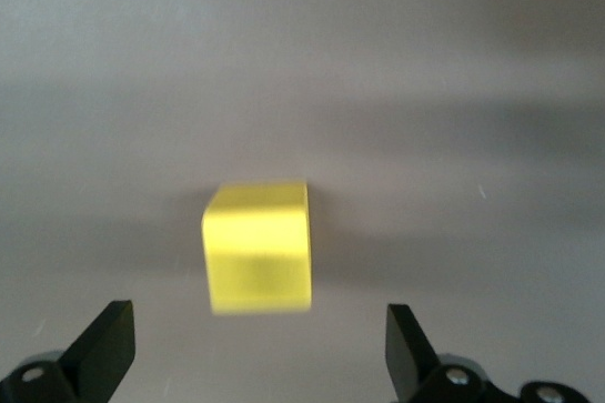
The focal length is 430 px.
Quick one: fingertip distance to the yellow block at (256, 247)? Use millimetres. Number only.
44
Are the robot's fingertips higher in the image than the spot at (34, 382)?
yes
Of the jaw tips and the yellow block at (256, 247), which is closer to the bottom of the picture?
the jaw tips
